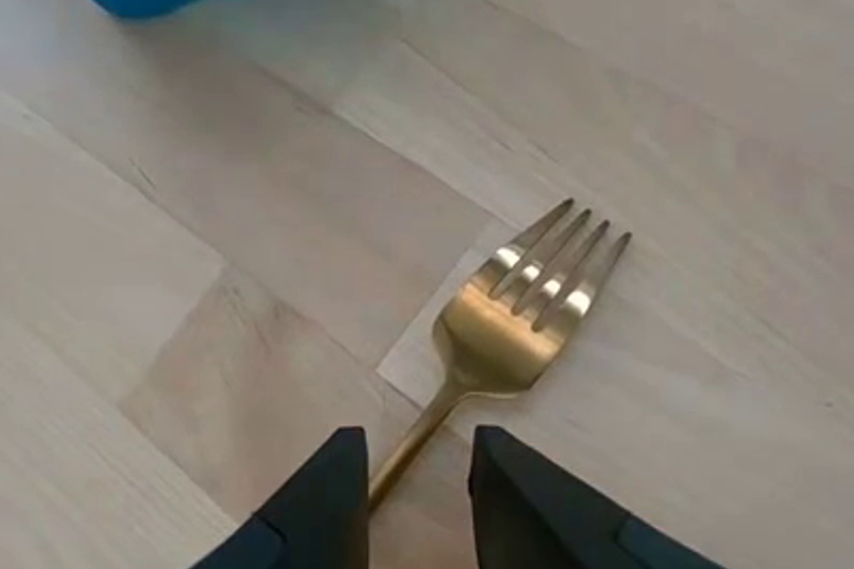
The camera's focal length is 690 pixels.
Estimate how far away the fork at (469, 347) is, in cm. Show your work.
Actual size: about 2.4 cm
Opposite edges: (436, 319), (522, 391)
Size in pixels = sqrt((522 - 436)^2 + (391 - 319)^2) = 112 px
Depth = focal length * actual size / size in pixels = 690 * 2.4 / 112 = 14.8 cm
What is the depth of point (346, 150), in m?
0.178
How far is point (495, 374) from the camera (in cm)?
14.8
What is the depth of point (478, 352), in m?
0.149
